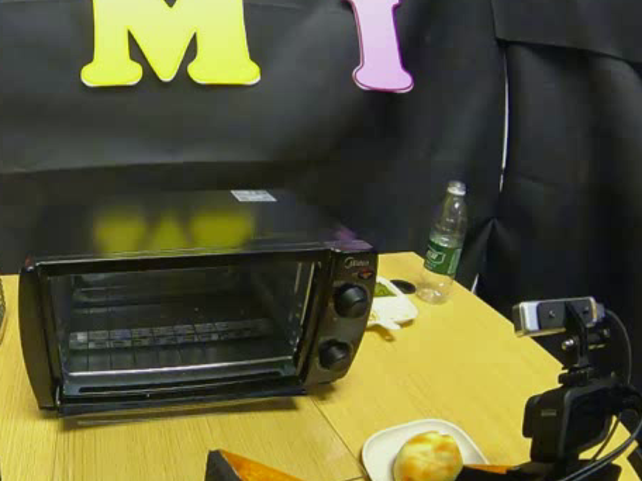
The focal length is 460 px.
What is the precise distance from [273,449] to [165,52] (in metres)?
0.762

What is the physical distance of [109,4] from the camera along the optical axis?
67.2cm

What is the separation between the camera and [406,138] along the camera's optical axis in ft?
3.386

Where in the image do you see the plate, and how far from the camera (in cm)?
(386, 447), 42.8 cm

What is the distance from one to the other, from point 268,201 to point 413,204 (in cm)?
61.7

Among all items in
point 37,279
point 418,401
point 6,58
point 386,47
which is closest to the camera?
point 37,279

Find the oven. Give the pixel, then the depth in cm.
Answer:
[200,315], 53.5 cm

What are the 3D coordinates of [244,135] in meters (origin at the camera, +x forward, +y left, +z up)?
(0.861, 0.139, 0.233)

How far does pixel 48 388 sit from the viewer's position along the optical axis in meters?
0.345

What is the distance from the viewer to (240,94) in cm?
83.5

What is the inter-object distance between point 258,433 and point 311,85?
0.746 metres

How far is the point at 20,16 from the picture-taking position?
0.585m

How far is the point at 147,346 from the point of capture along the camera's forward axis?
1.468ft

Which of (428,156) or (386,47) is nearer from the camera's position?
(386,47)

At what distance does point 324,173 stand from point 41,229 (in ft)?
2.172

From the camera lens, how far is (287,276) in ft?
1.635

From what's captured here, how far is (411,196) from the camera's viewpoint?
108.7cm

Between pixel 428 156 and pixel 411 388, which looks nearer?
pixel 411 388

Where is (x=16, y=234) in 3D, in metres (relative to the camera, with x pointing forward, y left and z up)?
(0.680, 0.547, 0.021)
